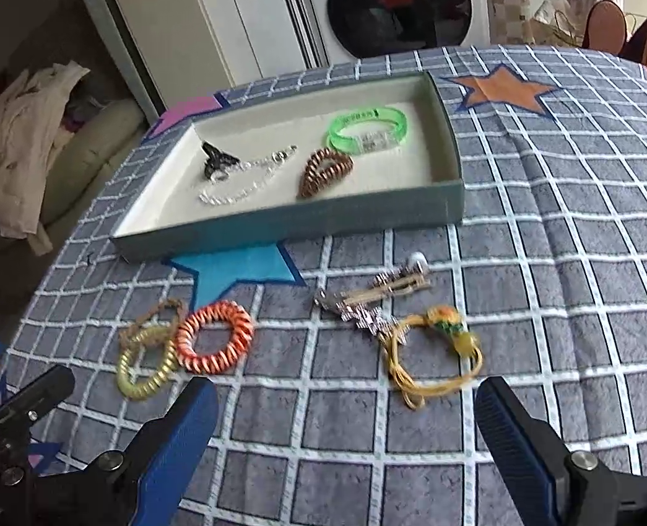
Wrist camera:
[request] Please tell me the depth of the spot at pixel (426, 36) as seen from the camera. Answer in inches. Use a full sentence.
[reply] The spot at pixel (426, 36) has a depth from the camera of 44.6 inches.
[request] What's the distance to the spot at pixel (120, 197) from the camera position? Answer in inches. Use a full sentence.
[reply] Measured from the camera, the spot at pixel (120, 197) is 17.1 inches away.
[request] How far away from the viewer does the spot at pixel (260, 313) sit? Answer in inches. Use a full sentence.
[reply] The distance between the lens and the spot at pixel (260, 313) is 9.5 inches.
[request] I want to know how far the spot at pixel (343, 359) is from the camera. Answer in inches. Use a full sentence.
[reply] Relative to the camera, the spot at pixel (343, 359) sits at a depth of 8.0 inches.
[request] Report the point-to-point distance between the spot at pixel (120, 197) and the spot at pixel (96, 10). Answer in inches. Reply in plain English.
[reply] Straight-line distance, the spot at pixel (120, 197) to the spot at pixel (96, 10): 38.0 inches.
